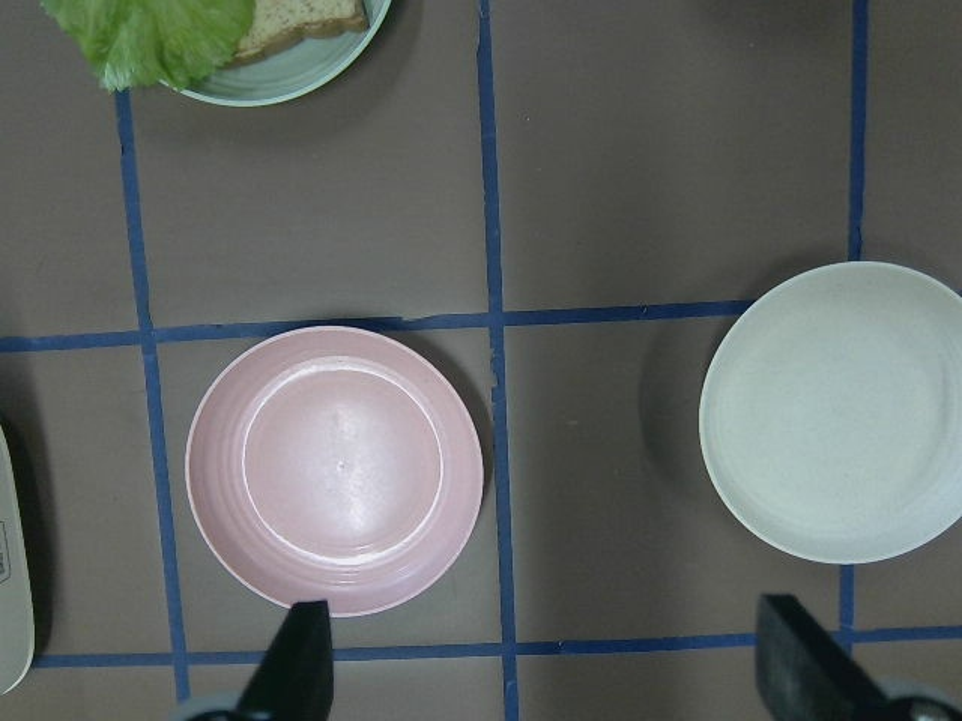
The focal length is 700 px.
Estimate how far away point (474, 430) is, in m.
0.477
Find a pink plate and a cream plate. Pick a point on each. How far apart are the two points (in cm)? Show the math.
Pink plate: at (334, 469), depth ~ 49.6 cm
Cream plate: at (833, 413), depth ~ 47.6 cm
Gap across the image ~ 34.7 cm
Depth gap = 49.6 - 47.6 = 2.0 cm
Total distance = sqrt(gap across the image**2 + depth gap**2) = sqrt(34.7**2 + 2.0**2) = 34.8 cm
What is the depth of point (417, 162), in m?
0.471
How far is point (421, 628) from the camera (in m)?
0.511
